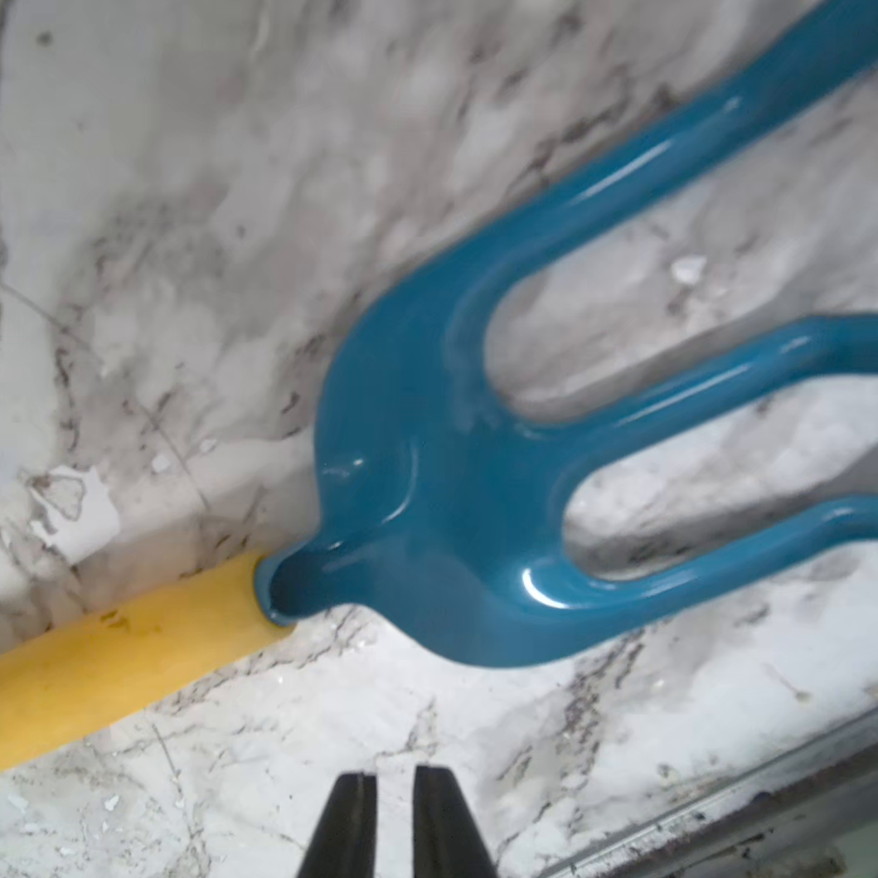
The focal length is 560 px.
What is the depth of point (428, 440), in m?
0.096
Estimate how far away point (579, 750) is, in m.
0.134
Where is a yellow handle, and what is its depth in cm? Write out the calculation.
Location: (7, 710)
Endpoints: (73, 624), (116, 720)
Size in the image = sqrt((116 - 73)^2 + (720 - 624)^2) = 105 px
Actual size: about 2.1 cm
Depth = focal length * actual size / size in the image = 560 * 2.1 / 105 = 11.2 cm
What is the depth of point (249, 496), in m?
0.111
